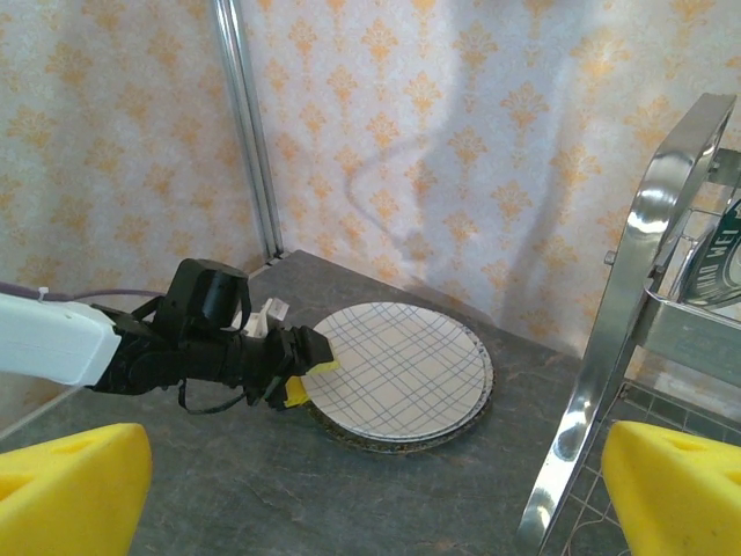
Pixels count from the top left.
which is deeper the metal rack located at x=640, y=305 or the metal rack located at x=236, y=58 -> the metal rack located at x=236, y=58
